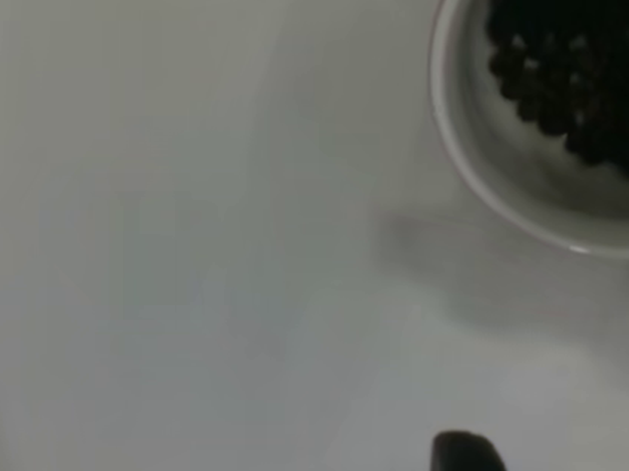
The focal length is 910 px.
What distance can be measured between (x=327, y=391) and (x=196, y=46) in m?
0.130

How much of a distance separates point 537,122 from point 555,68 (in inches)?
0.63

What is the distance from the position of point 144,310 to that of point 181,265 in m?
0.026

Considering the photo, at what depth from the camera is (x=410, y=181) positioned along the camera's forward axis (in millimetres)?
297

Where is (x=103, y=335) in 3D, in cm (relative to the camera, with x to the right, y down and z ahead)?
(-8.3, 3.9, 35.5)

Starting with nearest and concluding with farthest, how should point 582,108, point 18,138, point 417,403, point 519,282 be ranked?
point 582,108
point 519,282
point 417,403
point 18,138

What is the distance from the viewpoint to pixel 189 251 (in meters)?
0.331

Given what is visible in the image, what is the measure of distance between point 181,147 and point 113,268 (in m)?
0.058

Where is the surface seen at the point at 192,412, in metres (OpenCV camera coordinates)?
(-0.048, 0.069, 0.350)

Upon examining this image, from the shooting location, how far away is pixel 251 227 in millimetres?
320

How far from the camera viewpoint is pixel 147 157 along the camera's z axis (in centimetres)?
32.7

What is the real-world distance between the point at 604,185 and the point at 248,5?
12.5 cm

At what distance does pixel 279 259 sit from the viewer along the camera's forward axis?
0.319 meters

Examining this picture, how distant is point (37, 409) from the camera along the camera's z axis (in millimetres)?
376

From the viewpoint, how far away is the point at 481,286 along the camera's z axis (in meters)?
0.298

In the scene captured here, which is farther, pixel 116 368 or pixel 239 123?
pixel 116 368

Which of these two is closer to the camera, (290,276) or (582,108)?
(582,108)

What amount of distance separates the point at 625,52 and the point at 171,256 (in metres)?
0.168

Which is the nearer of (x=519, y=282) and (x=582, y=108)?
(x=582, y=108)

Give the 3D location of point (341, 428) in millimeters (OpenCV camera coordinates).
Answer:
(10, 71, 330)

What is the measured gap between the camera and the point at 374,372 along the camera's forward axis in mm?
319

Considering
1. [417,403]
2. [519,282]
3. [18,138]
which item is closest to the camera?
[519,282]

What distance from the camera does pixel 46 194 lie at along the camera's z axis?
345mm
